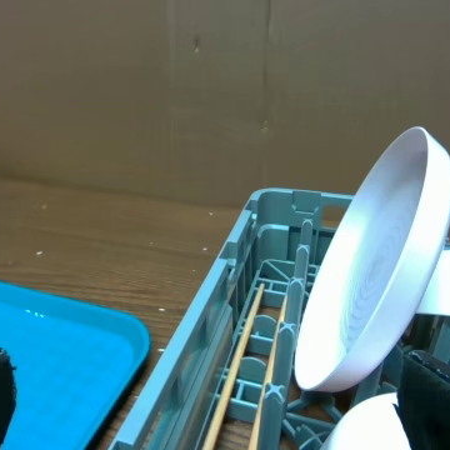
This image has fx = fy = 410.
[INFO] L/R offset from the gripper to the plate at x=388, y=243: Right by 13.0 centimetres
[INFO] the grey dish rack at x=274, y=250 depth along approach from the gripper tips: 33.2 centimetres
[INFO] the grey dish rack lateral displacement relative to the gripper: Right by 7.5 centimetres
[INFO] the plate at x=388, y=243 ahead of fingertips along the gripper's axis: 18.7 centimetres
